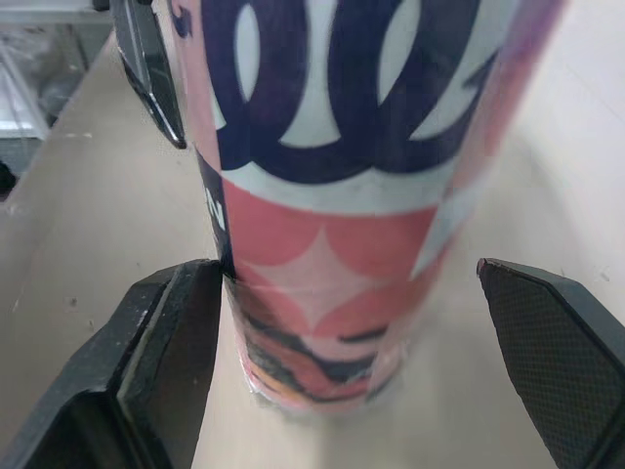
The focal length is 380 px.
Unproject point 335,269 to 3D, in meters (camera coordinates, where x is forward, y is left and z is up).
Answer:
(0.072, -0.004, -0.006)

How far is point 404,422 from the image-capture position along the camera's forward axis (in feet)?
0.389

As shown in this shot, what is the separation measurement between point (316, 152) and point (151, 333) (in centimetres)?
3.9

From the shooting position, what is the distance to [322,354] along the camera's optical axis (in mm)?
93

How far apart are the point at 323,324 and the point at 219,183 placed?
0.123 feet

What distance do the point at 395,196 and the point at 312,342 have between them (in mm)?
42

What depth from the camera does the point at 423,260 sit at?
0.270 feet

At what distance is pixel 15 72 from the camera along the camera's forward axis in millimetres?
907

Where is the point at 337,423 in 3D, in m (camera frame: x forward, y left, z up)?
(0.118, -0.007, -0.059)

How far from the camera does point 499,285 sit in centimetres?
8.9

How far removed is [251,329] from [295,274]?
0.028 m

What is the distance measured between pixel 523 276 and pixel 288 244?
5.1cm

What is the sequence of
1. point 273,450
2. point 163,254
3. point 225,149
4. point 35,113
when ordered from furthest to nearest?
1. point 35,113
2. point 163,254
3. point 273,450
4. point 225,149

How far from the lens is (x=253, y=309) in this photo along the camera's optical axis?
0.087 m

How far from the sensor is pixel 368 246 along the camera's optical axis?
0.069 m

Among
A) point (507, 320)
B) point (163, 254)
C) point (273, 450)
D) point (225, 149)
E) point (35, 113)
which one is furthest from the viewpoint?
point (35, 113)

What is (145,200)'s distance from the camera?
17.9cm

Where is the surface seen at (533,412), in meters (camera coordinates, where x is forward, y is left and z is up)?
(0.077, -0.045, -0.036)

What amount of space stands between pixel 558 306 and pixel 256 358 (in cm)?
7.4

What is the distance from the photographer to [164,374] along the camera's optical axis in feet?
0.194

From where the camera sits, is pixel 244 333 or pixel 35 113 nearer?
pixel 244 333

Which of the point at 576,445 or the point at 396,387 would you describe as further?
the point at 396,387

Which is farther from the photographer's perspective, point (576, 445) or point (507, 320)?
point (507, 320)
